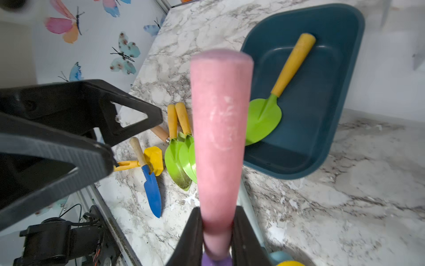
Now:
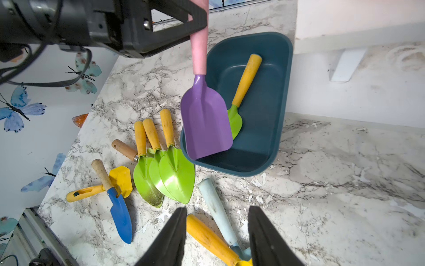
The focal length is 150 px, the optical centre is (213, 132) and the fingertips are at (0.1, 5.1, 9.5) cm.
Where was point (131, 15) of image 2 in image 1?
out of view
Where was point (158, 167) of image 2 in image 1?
[188, 152]
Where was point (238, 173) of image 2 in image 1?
[271, 173]
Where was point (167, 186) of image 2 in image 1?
[195, 172]
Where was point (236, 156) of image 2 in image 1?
[270, 152]
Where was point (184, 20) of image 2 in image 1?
out of view
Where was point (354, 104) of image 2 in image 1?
out of view
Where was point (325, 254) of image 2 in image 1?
out of view
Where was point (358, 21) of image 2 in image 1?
out of view
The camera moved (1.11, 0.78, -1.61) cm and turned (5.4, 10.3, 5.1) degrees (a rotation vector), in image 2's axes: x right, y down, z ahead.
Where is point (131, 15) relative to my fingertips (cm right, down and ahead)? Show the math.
In image 1: out of view, so can't triangulate
Estimated depth ≈ 12.8 cm
Right of the camera ≈ -7.0 cm
Down from the camera ≈ -9.3 cm
From the fingertips = (right, down, depth) − fingertips = (-7.0, -9.3, 12.8) − (0.1, 5.1, 9.5) = (-7.1, -14.4, 3.3) cm
Would the fingertips close on that exact spot? no
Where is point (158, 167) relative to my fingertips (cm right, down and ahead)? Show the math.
In image 1: (188, 152)
Lens distortion: small
Without the rotation = (188, 152) rotated by (-5.4, -10.3, -5.1) degrees = (161, 172)
Parallax in y = 172 − 167 = 5 px, too small to triangulate
Estimated depth ≈ 30.8 cm
Right of the camera ≈ -11.2 cm
Down from the camera ≈ 6.8 cm
From the fingertips = (right, down, depth) − fingertips = (-11.2, 6.8, 30.8) − (0.1, 5.1, 9.5) = (-11.3, 1.7, 21.3) cm
Would the fingertips close on that exact spot? no
